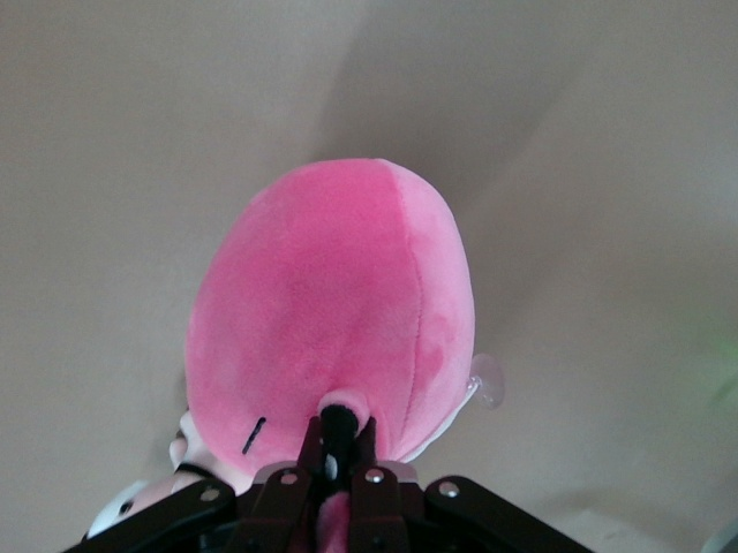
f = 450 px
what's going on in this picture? a round pink plush toy sits at the tips of a black gripper, with another white and pink soft thing partly behind it and a plain pale surface in the background.
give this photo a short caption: pink plush in front of a black gripper
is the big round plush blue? no, it's pink
Checking: how far is the point at (227, 409) from my camera right now, in cm? approximately 17.0 cm
